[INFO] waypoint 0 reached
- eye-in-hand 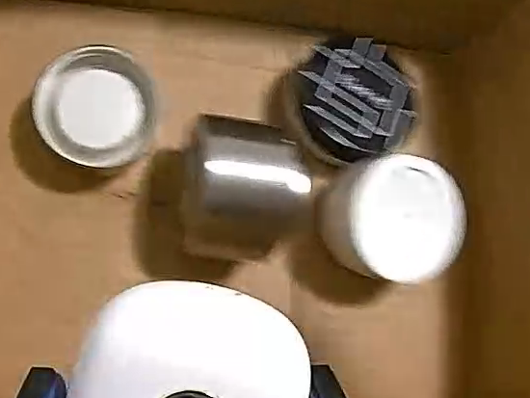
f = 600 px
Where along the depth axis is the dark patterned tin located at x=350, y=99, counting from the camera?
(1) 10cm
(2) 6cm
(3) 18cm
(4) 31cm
(4)
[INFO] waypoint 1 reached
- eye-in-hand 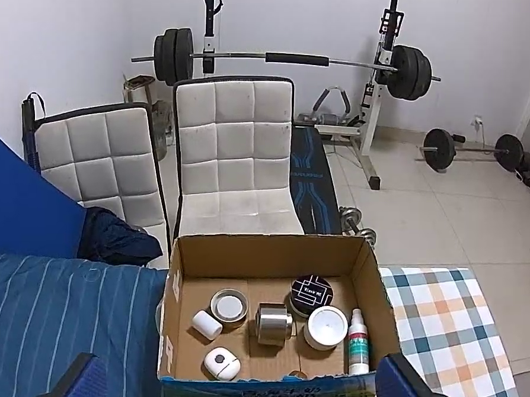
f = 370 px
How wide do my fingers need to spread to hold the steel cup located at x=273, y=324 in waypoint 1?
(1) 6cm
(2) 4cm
(1)
